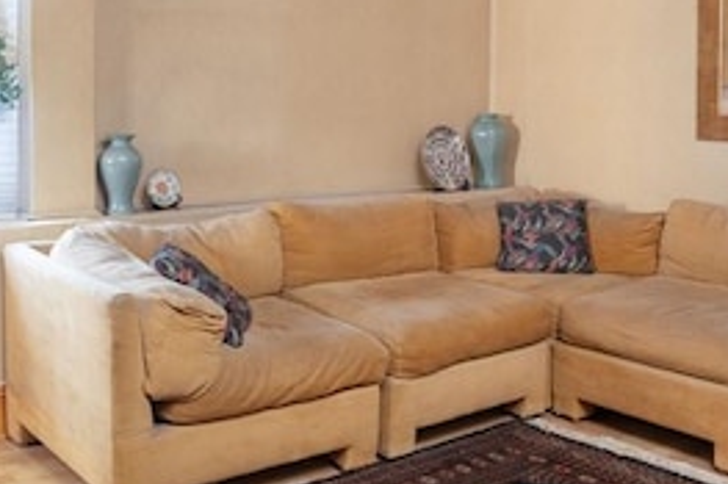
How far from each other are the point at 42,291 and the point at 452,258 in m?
2.05

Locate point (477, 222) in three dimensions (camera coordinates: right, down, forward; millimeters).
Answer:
(550, -106, 4727)

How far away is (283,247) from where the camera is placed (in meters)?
4.20

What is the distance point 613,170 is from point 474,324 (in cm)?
162

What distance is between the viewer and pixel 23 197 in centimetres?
389

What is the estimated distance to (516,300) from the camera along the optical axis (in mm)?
4040

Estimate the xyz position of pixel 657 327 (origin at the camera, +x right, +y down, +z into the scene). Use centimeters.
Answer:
(112, 32, 377)

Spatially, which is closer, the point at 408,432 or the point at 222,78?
the point at 408,432

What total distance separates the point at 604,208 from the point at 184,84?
2110 millimetres

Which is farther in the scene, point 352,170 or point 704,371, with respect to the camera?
point 352,170

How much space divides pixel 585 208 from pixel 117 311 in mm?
2626

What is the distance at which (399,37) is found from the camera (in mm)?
5148

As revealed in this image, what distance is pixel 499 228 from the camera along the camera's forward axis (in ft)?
15.6

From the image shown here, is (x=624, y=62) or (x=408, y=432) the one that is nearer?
(x=408, y=432)

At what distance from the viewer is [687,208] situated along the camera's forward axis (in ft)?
14.5

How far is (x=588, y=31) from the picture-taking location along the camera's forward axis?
16.5 ft

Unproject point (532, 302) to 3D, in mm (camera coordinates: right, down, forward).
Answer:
(700, 242, 4083)

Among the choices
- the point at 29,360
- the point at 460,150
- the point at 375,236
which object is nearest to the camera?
the point at 29,360

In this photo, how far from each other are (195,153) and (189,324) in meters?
1.67

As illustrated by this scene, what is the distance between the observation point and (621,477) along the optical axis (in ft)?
11.6

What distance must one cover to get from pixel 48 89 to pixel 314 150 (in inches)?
59.4

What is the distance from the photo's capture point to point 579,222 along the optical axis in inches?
183

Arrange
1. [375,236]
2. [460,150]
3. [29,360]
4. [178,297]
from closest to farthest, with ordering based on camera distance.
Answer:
[178,297], [29,360], [375,236], [460,150]
